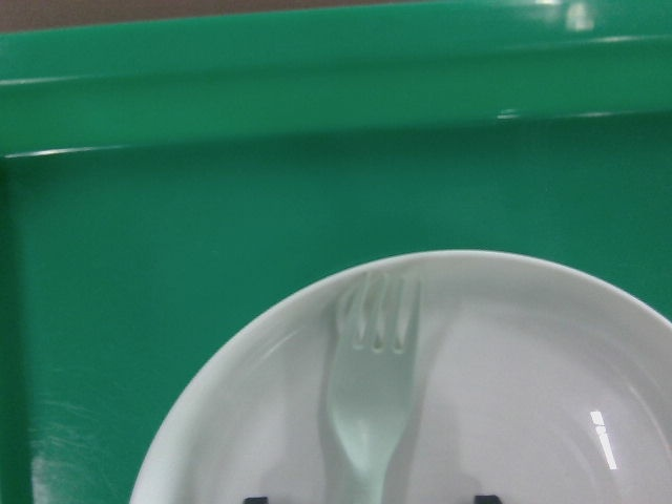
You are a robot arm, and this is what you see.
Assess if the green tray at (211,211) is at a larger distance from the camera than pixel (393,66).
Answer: Yes
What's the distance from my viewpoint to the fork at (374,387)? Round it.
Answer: 15 cm from the camera.
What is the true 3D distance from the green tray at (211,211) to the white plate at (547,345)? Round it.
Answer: Straight line: 11 cm.
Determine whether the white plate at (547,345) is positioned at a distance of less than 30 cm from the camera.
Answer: Yes
